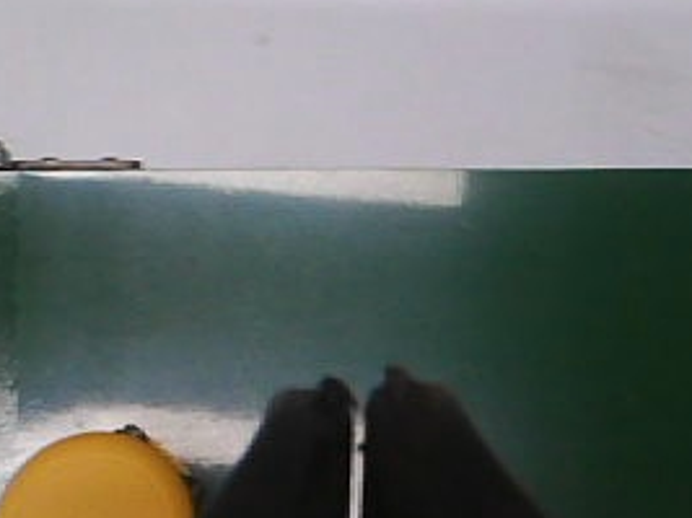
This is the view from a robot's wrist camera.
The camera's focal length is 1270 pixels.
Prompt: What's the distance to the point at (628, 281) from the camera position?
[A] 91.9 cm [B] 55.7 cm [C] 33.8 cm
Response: [C] 33.8 cm

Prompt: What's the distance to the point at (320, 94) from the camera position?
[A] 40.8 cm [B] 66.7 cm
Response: [A] 40.8 cm

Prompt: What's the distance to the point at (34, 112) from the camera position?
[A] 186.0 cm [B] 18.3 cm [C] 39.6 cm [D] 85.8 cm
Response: [C] 39.6 cm

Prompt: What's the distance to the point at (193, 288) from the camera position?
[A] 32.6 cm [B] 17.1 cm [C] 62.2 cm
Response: [A] 32.6 cm

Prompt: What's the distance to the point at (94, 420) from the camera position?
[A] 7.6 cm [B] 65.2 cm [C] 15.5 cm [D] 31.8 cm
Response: [D] 31.8 cm

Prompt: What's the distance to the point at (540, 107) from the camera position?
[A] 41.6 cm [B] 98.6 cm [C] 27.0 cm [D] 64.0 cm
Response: [A] 41.6 cm

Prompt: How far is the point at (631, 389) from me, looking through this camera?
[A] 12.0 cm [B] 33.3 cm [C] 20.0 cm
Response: [B] 33.3 cm

